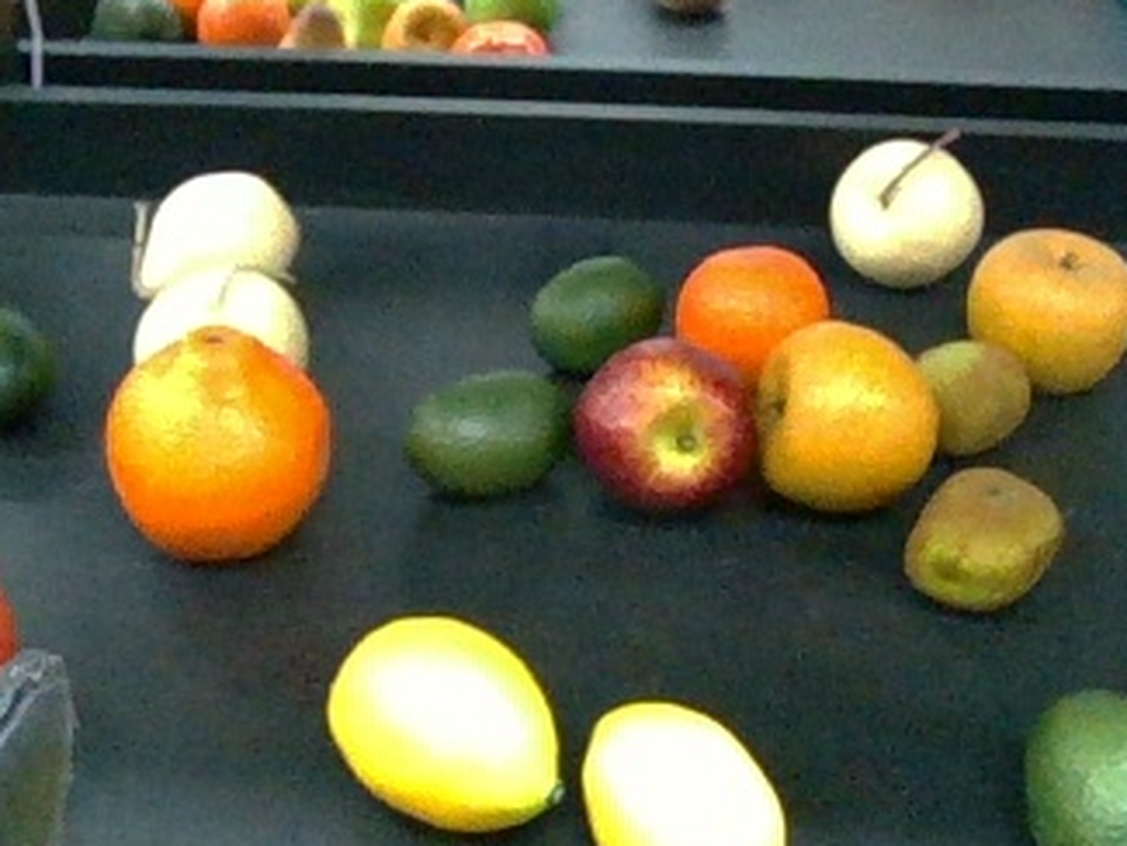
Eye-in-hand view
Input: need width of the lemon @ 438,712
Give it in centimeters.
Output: 8.1 cm
